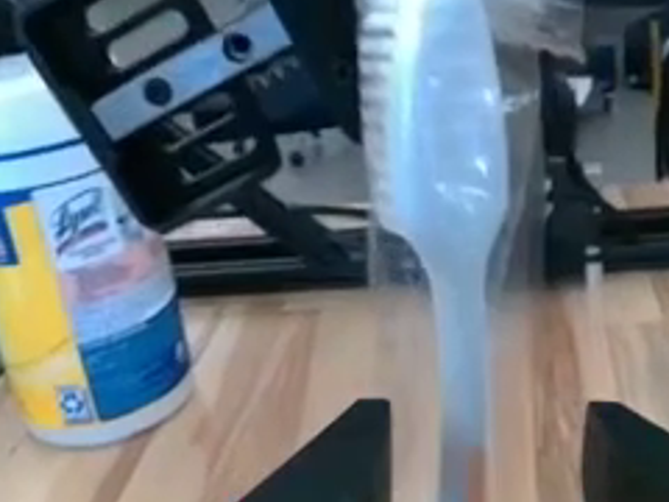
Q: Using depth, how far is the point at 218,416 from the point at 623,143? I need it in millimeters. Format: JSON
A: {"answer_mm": 3113}
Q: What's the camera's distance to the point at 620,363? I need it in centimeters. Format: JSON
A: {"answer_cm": 53.8}
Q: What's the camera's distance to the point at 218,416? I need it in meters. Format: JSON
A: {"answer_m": 0.549}
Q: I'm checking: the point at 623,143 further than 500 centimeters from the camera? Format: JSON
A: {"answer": false}
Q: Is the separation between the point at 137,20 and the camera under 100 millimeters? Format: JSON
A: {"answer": false}
